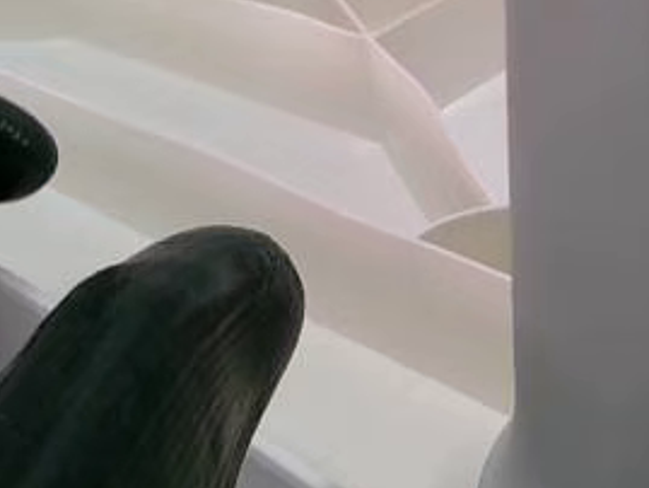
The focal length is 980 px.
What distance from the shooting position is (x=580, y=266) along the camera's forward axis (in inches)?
2.63

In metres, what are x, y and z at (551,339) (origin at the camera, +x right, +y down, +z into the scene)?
(0.017, 0.007, 0.072)

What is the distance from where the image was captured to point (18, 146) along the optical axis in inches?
7.10

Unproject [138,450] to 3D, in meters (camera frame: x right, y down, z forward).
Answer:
(-0.012, 0.013, 0.067)

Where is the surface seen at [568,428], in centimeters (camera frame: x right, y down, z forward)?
(1.9, 1.4, 7.3)

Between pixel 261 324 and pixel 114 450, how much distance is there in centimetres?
2.6

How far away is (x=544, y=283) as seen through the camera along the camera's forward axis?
0.071m

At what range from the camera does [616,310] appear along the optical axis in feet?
0.215

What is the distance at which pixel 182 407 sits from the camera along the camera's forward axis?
0.238 feet

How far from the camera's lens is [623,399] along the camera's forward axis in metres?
0.068

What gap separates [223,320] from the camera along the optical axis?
81 millimetres

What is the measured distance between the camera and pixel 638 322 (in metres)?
0.065

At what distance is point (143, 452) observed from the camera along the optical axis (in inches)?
2.65
